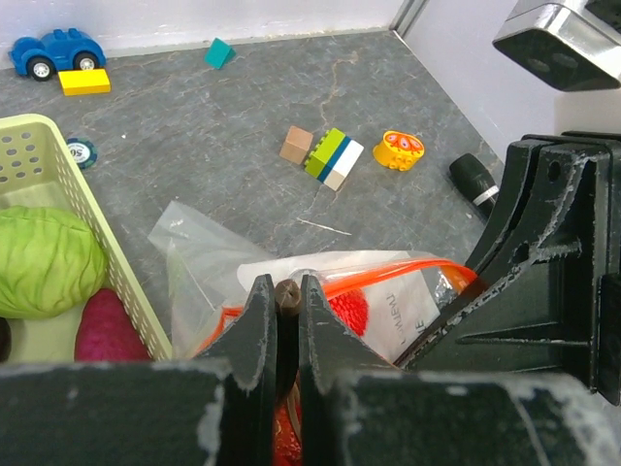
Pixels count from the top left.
A ruler laid along the blue toy car seen at (x=65, y=50) would read about 9.0 cm.
The depth of the pale green basket seen at (x=22, y=167) is 38.0 cm.
The photo places the blue toy car seen at (x=65, y=50) at a depth of 47.3 cm.
The green cabbage seen at (x=28, y=261) is at a depth of 28.3 cm.
The yellow block seen at (x=85, y=82) is at a depth of 47.4 cm.
